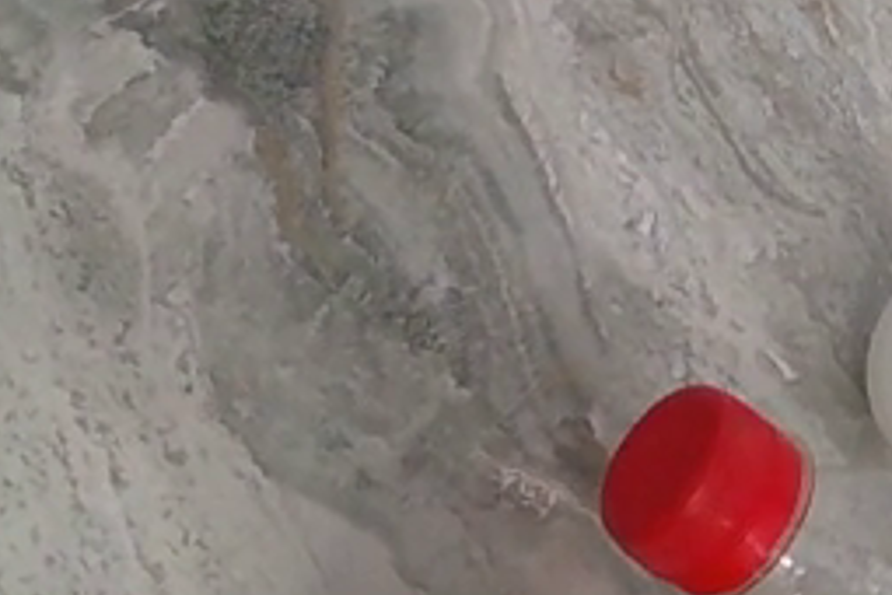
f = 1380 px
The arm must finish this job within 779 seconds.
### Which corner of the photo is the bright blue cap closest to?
Bottom right, but it's red, not blue.

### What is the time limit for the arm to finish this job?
The arm has a limit of 779 seconds.

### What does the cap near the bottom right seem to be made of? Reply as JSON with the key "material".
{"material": "plastic"}

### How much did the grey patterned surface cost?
Can't tell from the photo.

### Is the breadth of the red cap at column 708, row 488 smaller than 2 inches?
Yes.

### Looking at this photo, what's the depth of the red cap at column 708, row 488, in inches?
~8.5 inches.

